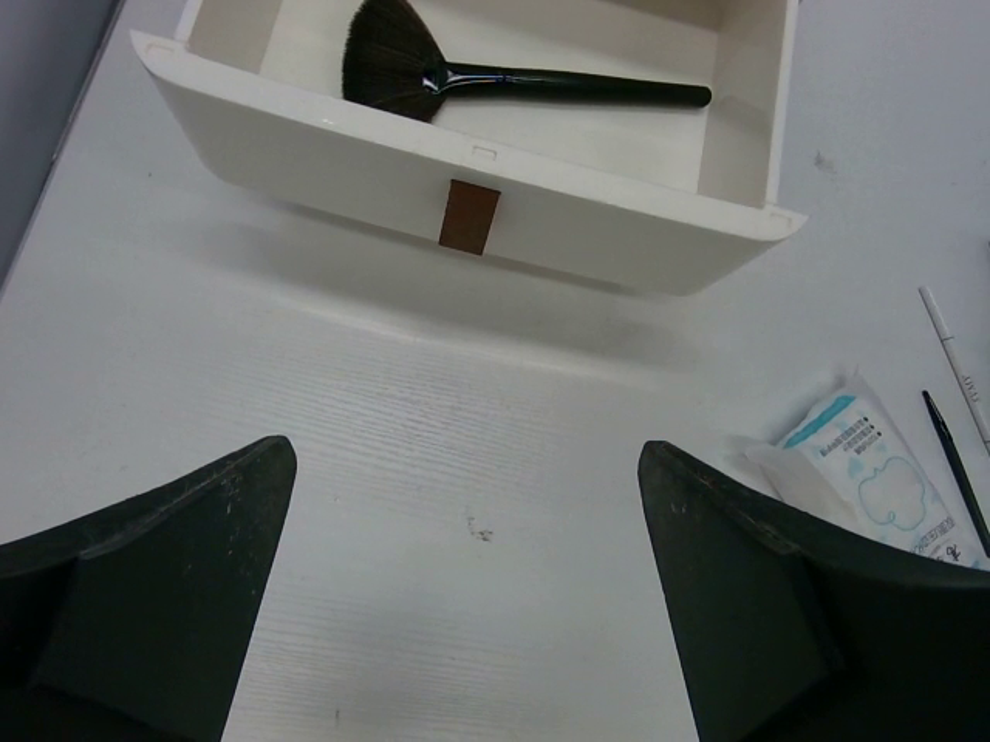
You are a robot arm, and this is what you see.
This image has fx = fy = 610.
[request] How far is the black fan brush from where the fingertips are in mm? A rough figure will do.
[reply] The gap is 217 mm.
